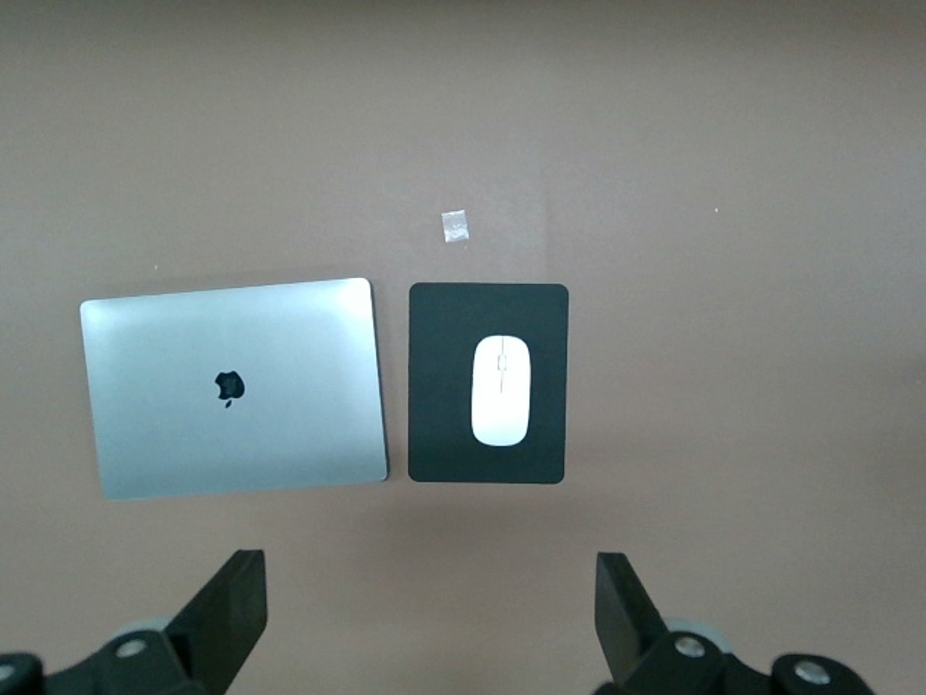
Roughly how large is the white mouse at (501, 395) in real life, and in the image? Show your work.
Actual size ~ 11.2 cm
Endpoints: (501, 336), (501, 445)
Apparent size = 445 - 336 = 109 px
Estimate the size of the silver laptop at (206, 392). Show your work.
Actual size ~ 30.6 cm
Endpoints: (92, 402), (378, 378)
Apparent size = sqrt((378 - 92)**2 + (402 - 378)**2) = 287 px
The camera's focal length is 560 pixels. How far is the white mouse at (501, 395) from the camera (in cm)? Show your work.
Distance from the camera = focal length * actual size / apparent size = 560 * 11.2 / 109 = 57.5 cm
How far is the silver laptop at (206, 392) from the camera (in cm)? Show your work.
Distance from the camera = focal length * actual size / apparent size = 560 * 30.6 / 287 = 59.7 cm
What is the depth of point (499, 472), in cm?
59.0
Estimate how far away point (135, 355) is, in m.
0.58
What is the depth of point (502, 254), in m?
0.57
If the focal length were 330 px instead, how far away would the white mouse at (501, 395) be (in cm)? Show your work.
Distance from the camera = focal length * actual size / apparent size = 330 * 11.2 / 109 = 33.9 cm
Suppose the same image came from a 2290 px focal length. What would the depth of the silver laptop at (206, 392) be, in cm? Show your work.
Distance from the camera = focal length * actual size / apparent size = 2290 * 30.6 / 287 = 244.2 cm
